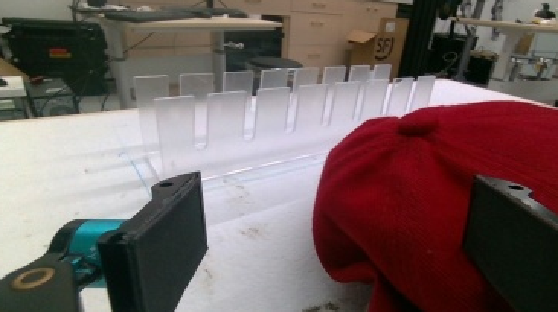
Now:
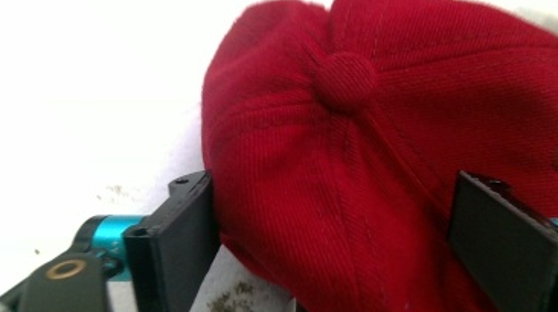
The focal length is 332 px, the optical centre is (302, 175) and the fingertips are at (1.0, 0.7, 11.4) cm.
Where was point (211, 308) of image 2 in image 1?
out of view
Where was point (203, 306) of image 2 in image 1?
[299, 310]
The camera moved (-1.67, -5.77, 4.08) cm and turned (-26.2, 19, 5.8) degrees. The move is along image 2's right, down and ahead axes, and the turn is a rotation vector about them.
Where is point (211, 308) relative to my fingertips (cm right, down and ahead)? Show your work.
Match in image 1: out of view, so can't triangulate
Depth ~ 12.5 cm
Right of the camera = (x - centre x) * depth / focal length = (211 - 302) * 12.5 / 332 = -3.4 cm
Down from the camera = (y - centre y) * depth / focal length = (308 - 175) * 12.5 / 332 = 5.0 cm
From the fingertips = (right, down, depth) - fingertips = (-3.4, 5.0, 12.5) - (1.0, 0.7, 11.4) = (-4.4, 4.3, 1.1) cm
Between the fingers? no
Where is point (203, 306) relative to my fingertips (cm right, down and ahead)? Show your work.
Match in image 1: (299, 310)
Lens distortion: small
With the camera's turn undone = (299, 310) rotated by (26.2, -19, -5.8) degrees = (193, 158)
Parallax in y = 158 - 306 = -148 px
Pixels from centre = 158 - 175 = -17 px
Depth = (focal length * move down - pixels from centre * move ahead) / parallax = (332 * (-5.77) - (-17) * 4.08) / (-148) = (-1915.64 - (-69.36)) / (-148) = -1846.28 / (-148) = 12.5 cm
Right of the camera = (x - centre x) * depth / focal length = (203 - 302) * 12.5 / 332 = -3.7 cm
Down from the camera = (y - centre y) * depth / focal length = (306 - 175) * 12.5 / 332 = 4.9 cm
From the fingertips = (right, down, depth) - fingertips = (-3.7, 4.9, 12.5) - (1.0, 0.7, 11.4) = (-4.7, 4.2, 1.1) cm
Between the fingers? no
